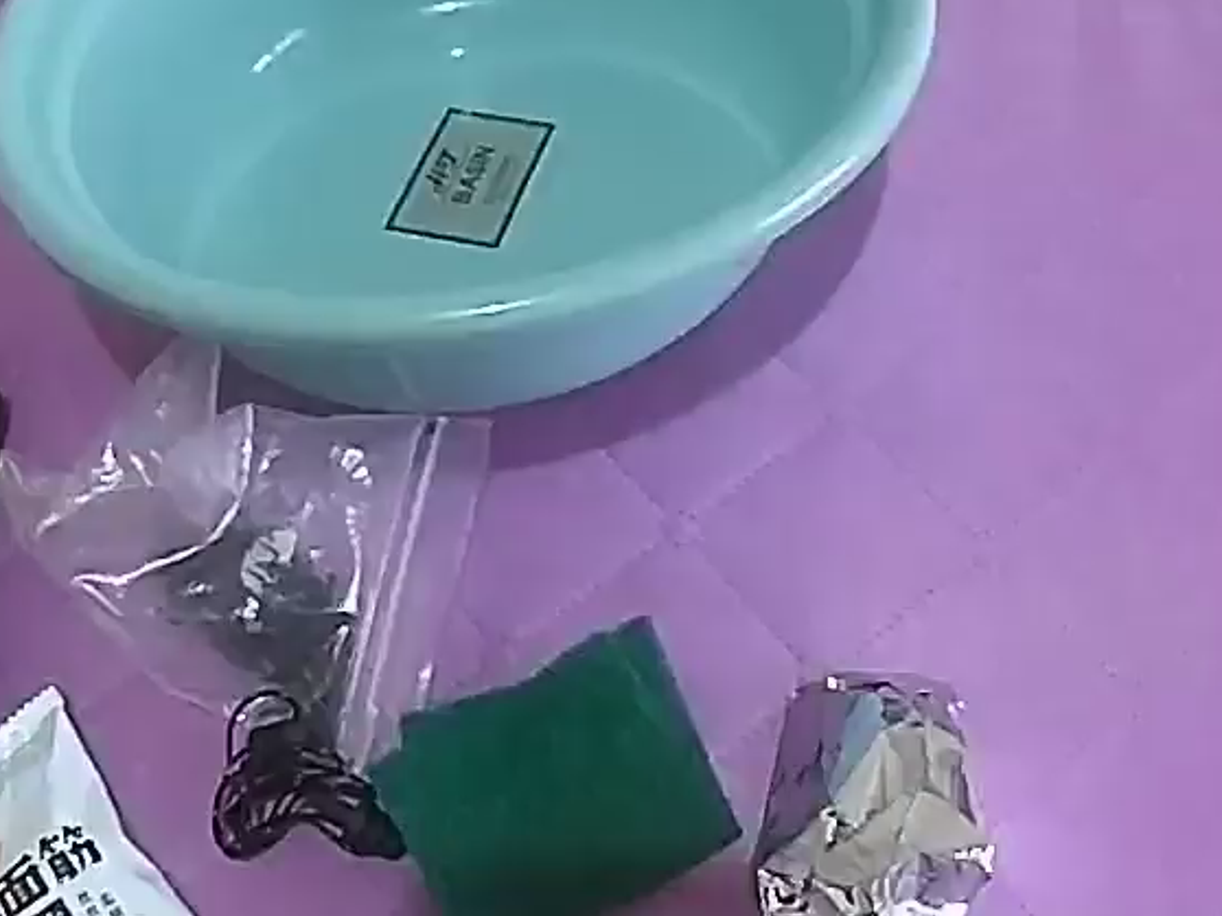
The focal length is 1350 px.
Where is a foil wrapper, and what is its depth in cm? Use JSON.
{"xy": [868, 862], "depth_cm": 27.6}
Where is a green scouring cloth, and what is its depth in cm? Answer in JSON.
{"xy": [563, 794], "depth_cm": 32.3}
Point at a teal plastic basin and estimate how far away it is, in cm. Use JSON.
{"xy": [430, 82], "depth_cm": 43.9}
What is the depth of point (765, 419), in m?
0.383
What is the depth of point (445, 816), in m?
0.319
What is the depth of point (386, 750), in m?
0.334
